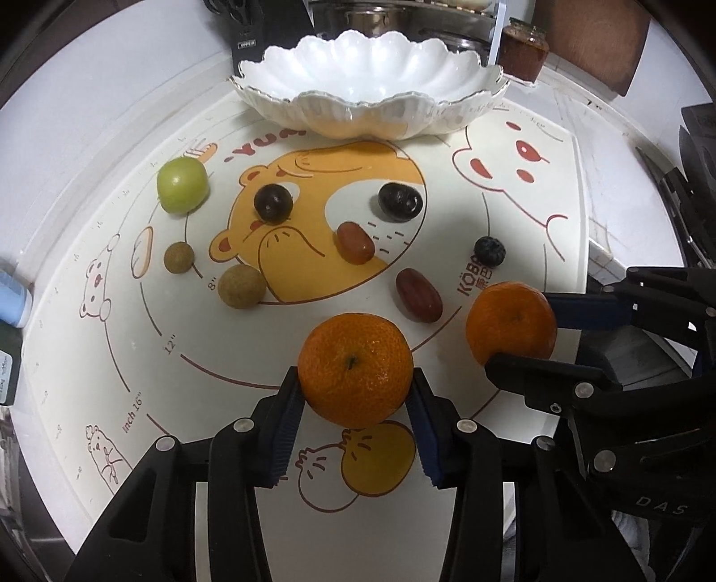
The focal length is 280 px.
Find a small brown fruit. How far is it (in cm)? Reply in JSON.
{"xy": [242, 285], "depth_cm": 14.4}
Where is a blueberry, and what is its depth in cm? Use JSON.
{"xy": [491, 251], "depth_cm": 15.5}
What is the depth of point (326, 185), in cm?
19.8
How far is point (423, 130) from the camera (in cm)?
18.5
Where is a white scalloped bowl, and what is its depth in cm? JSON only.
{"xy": [351, 85], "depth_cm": 26.7}
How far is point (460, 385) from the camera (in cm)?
13.7
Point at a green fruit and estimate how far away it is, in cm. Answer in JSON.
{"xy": [182, 180], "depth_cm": 16.5}
